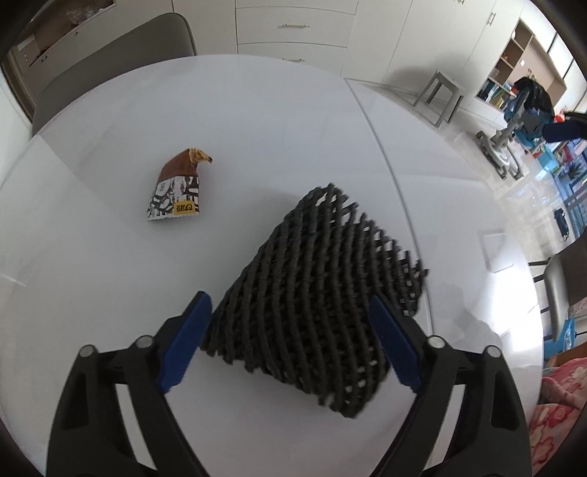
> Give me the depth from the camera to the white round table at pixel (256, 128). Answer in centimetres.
About 21 centimetres
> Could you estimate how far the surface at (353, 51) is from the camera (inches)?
About 47 inches
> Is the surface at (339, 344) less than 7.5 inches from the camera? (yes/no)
Yes
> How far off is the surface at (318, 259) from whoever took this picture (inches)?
About 5 inches
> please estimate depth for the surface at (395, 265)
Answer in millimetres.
About 135 millimetres
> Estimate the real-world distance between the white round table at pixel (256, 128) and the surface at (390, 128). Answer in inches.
About 6 inches
